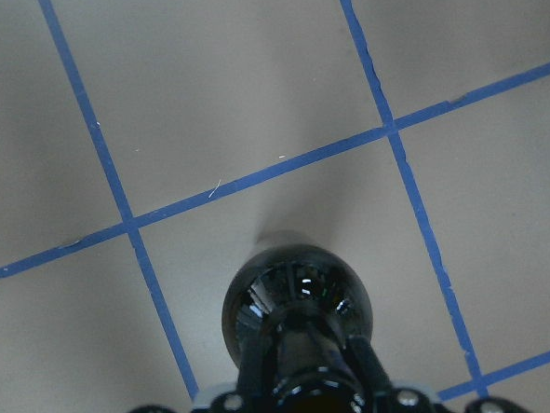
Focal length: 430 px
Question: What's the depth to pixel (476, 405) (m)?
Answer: I'd estimate 0.106 m.

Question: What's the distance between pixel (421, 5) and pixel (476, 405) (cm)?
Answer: About 34.8 cm.

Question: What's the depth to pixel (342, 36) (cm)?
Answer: Maybe 36.6 cm.

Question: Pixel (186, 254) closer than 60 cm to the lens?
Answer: Yes.

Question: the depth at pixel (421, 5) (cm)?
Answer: Approximately 36.4 cm.

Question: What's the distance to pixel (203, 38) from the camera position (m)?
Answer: That's 0.368 m.

